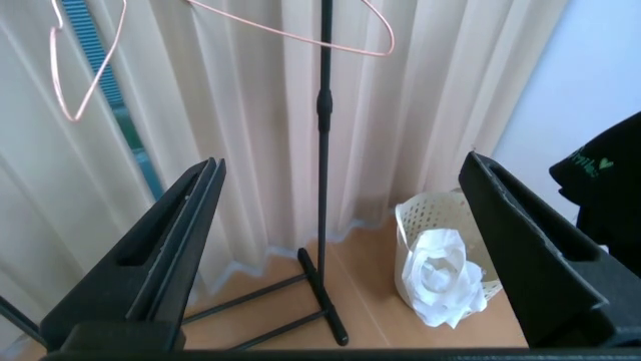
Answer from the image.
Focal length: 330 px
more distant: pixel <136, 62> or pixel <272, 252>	Pixel <272, 252>.
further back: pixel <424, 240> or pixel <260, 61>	Pixel <424, 240>.
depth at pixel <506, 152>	1456 millimeters.
